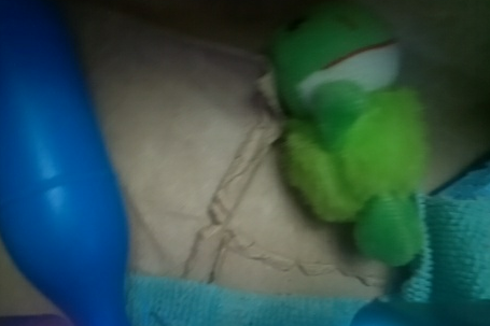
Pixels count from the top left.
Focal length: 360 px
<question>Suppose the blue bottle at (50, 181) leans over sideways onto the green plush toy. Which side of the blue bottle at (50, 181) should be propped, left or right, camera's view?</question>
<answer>Right.</answer>
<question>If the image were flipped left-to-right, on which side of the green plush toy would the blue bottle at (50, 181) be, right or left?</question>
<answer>Right.</answer>
